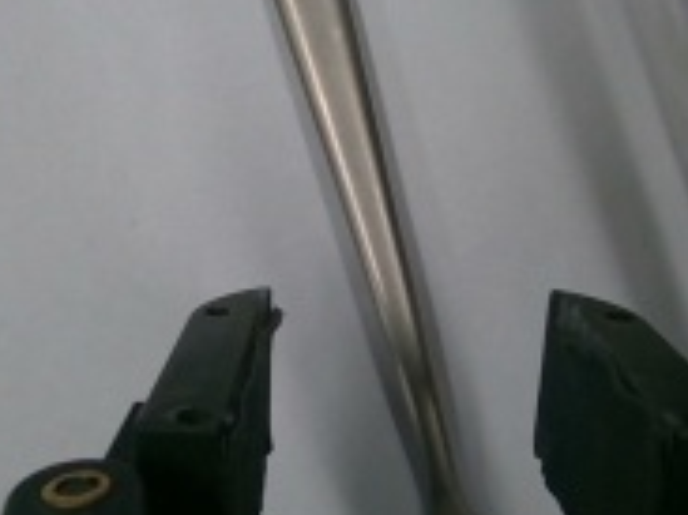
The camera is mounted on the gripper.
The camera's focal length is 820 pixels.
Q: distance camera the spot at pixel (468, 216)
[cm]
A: 13.0 centimetres
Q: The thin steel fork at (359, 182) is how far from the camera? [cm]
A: 12.9 centimetres
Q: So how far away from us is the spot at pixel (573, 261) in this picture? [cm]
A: 13.0 centimetres
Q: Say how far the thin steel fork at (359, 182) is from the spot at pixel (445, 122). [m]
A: 0.017 metres
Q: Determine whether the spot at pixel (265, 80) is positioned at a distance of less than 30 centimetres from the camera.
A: yep
